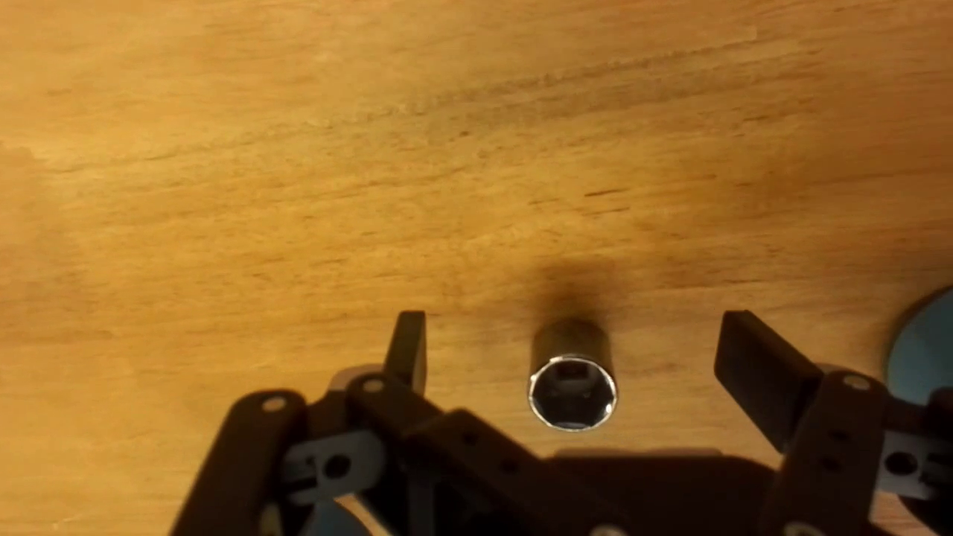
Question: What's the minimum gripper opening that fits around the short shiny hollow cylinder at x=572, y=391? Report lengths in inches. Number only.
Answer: 1.0

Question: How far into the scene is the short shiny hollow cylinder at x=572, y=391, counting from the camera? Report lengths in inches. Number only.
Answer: 6.6

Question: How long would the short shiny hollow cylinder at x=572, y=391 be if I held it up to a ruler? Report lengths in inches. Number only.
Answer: 1.4

